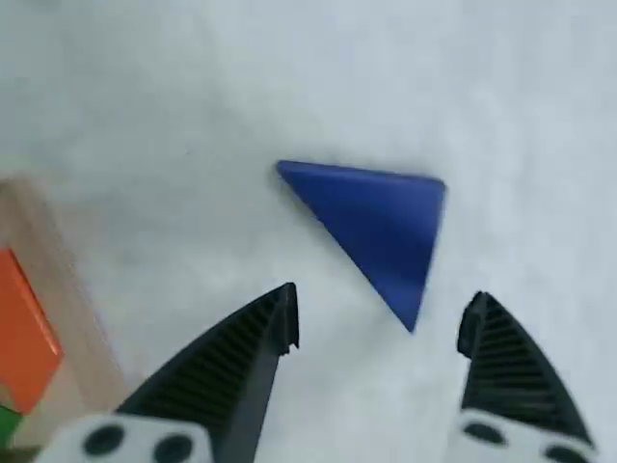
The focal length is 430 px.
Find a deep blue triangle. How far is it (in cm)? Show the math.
Location: (376, 227)
Edges: (342, 248), (429, 176)
Span in pixels = sqrt((429 - 342)^2 + (248 - 176)^2) = 113 px
True span: about 3.1 cm
Depth = focal length * true span / span in pixels = 430 * 3.1 / 113 = 11.8 cm
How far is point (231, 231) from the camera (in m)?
0.131
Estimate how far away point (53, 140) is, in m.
0.121
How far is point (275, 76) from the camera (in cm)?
11.3
